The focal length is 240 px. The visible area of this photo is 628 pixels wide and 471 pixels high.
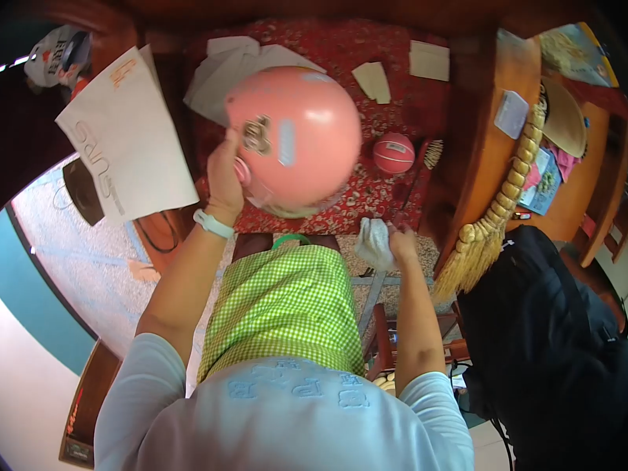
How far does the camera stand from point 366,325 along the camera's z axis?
1.766 meters

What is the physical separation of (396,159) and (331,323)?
14.35 inches

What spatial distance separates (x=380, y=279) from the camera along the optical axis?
1.417 m

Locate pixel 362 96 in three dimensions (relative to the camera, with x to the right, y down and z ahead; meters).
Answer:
(0.104, -0.290, 0.440)

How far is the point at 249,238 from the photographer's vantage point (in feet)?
2.437

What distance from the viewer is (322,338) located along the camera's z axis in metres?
0.461

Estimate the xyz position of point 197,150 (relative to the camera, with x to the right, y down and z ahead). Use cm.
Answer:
(-27.5, -20.3, 50.3)

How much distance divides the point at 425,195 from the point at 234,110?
49.5cm

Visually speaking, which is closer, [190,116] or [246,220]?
[190,116]

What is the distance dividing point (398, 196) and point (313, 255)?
0.263 metres

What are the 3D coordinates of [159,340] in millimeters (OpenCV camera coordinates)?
(-183, 126, 225)

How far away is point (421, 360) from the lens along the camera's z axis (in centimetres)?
30.8

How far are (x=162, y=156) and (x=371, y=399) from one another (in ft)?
1.530

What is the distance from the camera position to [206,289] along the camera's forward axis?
32.2cm

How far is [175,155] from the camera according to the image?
33.2 centimetres

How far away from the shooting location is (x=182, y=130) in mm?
471

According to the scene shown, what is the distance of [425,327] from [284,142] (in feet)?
1.181

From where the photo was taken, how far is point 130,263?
141.7 centimetres

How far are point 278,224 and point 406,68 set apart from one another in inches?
19.82
